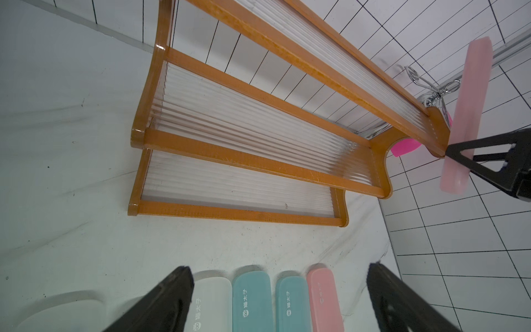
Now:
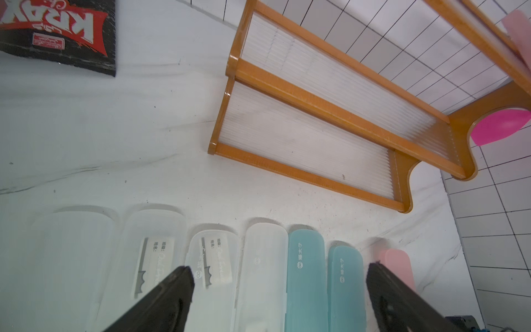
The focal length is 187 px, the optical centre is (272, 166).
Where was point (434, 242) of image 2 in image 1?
[369, 245]
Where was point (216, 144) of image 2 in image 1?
[138, 204]
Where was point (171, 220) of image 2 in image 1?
[81, 313]
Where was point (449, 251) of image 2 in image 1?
[380, 250]
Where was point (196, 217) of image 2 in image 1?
[118, 296]
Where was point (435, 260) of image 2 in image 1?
[370, 262]
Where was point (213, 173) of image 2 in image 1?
[139, 236]
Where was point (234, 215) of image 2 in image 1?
hidden
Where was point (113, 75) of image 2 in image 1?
out of view
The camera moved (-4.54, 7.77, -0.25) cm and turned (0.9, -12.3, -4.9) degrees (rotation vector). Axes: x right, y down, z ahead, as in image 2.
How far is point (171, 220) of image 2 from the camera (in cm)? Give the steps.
Same point in image 1: (81, 313)
Lens distortion: small, but non-square pixels can throw off triangulation
Estimated depth ≈ 27.3 cm
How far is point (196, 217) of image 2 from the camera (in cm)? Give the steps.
Same point in image 1: (118, 296)
Lens distortion: small, but non-square pixels can throw off triangulation
Estimated depth ≈ 29.2 cm
